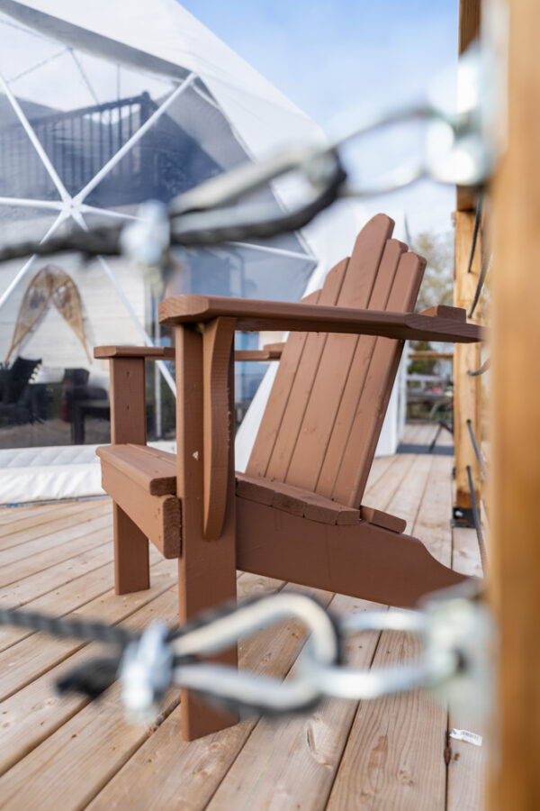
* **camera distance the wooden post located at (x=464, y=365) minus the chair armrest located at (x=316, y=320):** 1.1 m
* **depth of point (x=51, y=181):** 2.3 m
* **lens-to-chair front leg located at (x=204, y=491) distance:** 0.9 m
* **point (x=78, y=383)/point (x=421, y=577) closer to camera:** point (x=421, y=577)
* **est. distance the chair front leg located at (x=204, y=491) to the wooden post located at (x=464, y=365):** 1.3 m
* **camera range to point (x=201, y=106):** 2.6 m
